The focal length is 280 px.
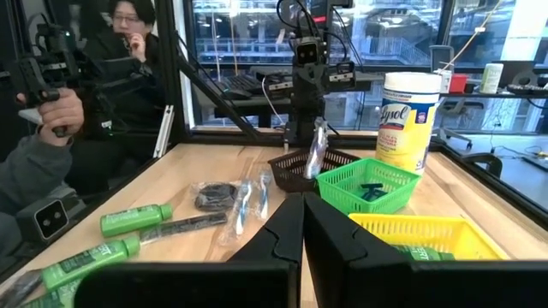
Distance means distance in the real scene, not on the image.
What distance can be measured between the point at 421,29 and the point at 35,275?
3.787 meters

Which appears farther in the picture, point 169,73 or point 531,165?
point 531,165

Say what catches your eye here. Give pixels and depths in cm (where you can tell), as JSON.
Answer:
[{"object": "clear-wrapped slim stick", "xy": [317, 153]}, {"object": "green basket", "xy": [369, 190], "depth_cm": 52.5}]

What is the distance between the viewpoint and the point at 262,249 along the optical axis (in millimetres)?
62

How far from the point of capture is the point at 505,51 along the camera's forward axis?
3.147 m

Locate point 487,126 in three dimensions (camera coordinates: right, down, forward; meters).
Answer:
(2.587, -0.347, 3.410)

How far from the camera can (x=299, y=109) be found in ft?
2.443

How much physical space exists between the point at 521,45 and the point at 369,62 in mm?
1665

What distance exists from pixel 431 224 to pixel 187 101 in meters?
0.693

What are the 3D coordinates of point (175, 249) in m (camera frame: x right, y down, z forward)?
(-0.144, 0.131, 0.379)

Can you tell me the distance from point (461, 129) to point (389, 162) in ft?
11.550

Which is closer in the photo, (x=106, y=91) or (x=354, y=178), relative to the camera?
(x=354, y=178)

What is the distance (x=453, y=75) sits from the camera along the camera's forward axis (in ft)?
7.320

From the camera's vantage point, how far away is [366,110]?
3.218 metres

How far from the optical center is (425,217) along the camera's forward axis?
359 millimetres

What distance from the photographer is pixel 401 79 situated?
1.833 ft

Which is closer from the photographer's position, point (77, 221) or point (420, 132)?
point (77, 221)

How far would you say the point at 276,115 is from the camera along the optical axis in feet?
3.603
